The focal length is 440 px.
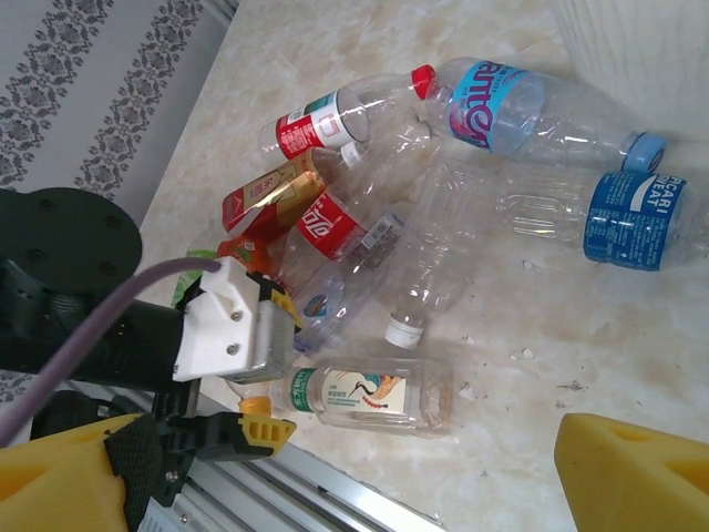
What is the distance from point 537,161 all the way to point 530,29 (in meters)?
0.17

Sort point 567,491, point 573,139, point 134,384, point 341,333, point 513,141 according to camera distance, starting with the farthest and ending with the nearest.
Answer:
point 341,333 → point 513,141 → point 573,139 → point 134,384 → point 567,491

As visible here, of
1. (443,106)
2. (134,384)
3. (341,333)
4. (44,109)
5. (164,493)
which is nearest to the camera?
(134,384)

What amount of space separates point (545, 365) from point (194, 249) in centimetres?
49.6

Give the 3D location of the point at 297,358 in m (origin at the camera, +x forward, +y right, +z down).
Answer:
(0.457, -0.060, 0.092)

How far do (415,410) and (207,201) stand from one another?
0.49 meters

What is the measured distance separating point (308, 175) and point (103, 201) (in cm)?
26.7

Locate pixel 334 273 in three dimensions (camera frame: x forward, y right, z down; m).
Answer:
(0.433, -0.021, 0.002)

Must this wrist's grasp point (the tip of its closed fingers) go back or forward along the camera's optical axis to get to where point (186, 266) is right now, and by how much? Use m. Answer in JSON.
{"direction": "forward", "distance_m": 0.137}

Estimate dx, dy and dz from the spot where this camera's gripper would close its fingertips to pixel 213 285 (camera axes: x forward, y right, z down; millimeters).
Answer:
(153, -81, -27)

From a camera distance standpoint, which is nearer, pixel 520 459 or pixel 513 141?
pixel 520 459

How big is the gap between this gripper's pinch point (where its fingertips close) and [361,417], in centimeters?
25.3

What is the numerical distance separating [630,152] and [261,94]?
0.55 m

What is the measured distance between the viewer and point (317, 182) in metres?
0.46

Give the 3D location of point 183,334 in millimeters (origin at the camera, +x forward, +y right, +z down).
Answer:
(269, -106, 39)

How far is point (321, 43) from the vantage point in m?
0.64

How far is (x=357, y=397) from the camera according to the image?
33.8 centimetres

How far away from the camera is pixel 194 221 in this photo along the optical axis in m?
0.67

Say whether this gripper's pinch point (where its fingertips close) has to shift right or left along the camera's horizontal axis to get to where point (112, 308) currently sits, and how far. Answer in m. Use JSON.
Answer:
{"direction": "left", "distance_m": 0.112}

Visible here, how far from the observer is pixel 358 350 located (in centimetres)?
42.3

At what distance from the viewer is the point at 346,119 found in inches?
19.02

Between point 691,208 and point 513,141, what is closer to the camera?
point 691,208

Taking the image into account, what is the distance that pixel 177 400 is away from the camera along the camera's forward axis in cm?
27.8

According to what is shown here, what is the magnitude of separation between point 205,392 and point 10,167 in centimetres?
48.0

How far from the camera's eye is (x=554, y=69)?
15.99 inches

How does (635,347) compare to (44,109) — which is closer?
(635,347)

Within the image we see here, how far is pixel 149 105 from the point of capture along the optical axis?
2.644 feet
